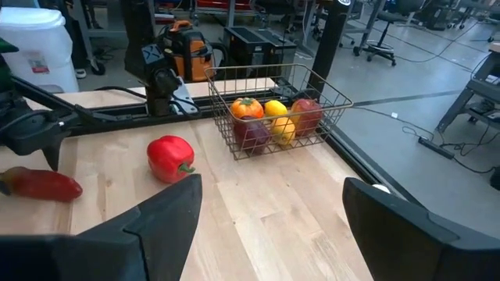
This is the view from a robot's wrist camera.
tool tip to the red pepper seen at x=170, y=153 along axis: 305mm
the red pepper seen at x=170, y=153 lateral position vs fingertips: Left: 151mm
